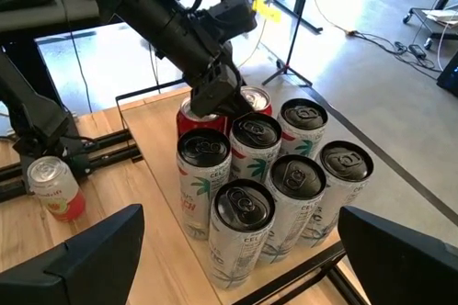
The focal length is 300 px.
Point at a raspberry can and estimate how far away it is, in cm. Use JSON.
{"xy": [54, 187], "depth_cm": 48.3}
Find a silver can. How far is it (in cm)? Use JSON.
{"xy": [345, 160], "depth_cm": 30.2}
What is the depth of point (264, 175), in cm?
33.4
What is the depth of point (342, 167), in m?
0.297
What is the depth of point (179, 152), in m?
0.298
